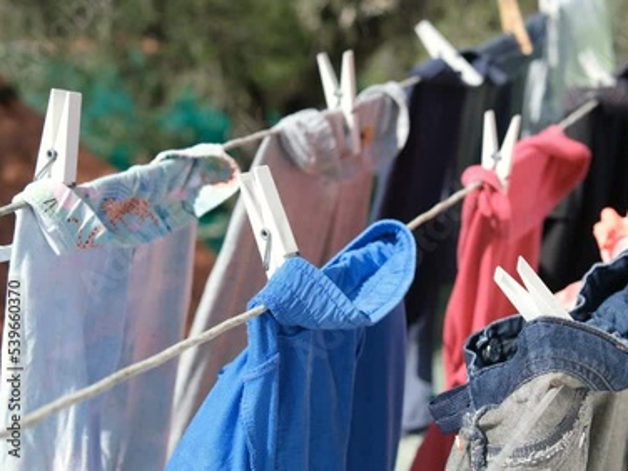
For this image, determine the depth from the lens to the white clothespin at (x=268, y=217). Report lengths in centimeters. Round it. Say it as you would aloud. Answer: Ninety-seven centimetres
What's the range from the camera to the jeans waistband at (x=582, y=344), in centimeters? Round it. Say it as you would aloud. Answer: Ninety-five centimetres
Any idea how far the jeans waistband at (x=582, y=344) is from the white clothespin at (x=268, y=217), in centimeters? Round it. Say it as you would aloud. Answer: Twenty-one centimetres
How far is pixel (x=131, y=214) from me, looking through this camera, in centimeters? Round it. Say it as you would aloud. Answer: One hundred six centimetres
